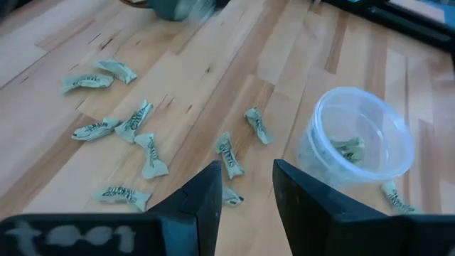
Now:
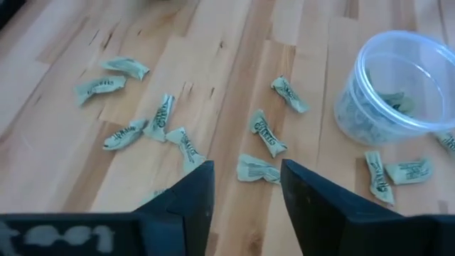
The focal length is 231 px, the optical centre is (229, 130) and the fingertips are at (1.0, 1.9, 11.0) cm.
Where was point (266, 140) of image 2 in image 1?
[227, 161]
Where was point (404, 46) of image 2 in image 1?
[360, 103]
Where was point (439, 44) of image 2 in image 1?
[391, 109]
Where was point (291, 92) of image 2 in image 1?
[260, 124]
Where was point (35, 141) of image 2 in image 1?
[7, 116]
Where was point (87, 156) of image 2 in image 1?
[54, 141]
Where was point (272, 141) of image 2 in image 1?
[232, 163]
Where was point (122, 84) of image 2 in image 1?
[108, 84]
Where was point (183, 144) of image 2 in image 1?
[148, 149]
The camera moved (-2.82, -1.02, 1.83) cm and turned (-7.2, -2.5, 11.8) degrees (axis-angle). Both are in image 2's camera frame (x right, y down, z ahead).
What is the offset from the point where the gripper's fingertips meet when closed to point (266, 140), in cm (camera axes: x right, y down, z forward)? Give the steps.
In image 1: (227, 161)
Lens distortion: small
Without the rotation = (227, 161) rotated by (7.2, 2.5, -11.8) degrees = (240, 131)
Shift in x = 240 - 266 = -26 px
Pixels from centre = 240 - 229 = 11 px
Depth = (focal length · move right - pixels from centre · move ahead) / shift = (231 · (-2.82) - 11 · 1.83) / (-26) = (-651.42 - 20.13) / (-26) = -671.55 / (-26) = 25.8 cm
Right of the camera = (x - centre x) · depth / focal length = (266 - 229) · 25.8 / 231 = 4.1 cm
Down from the camera = (y - centre y) · depth / focal length = (140 - 130) · 25.8 / 231 = 1.1 cm
From the fingertips = (right, down, depth) - fingertips = (4.1, 1.1, 25.8) - (1.0, 1.9, 11.0) = (3.1, -0.8, 14.8) cm
Between the fingers? no
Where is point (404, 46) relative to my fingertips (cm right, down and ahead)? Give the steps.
In image 1: (360, 103)
Lens distortion: small
Without the rotation = (360, 103) rotated by (7.2, 2.5, -11.8) degrees = (366, 43)
Shift in x = 366 - 404 = -38 px
Pixels from centre = 366 - 229 = 137 px
Depth = (focal length · move right - pixels from centre · move ahead) / shift = (231 · (-2.82) - 137 · 1.83) / (-38) = (-651.42 - 250.71) / (-38) = -902.13 / (-38) = 23.7 cm
Right of the camera ≈ 18.3 cm
Down from the camera ≈ -8.7 cm
From the fingertips = (right, down, depth) - fingertips = (18.3, -8.7, 23.7) - (1.0, 1.9, 11.0) = (17.3, -10.6, 12.7) cm
Between the fingers? no
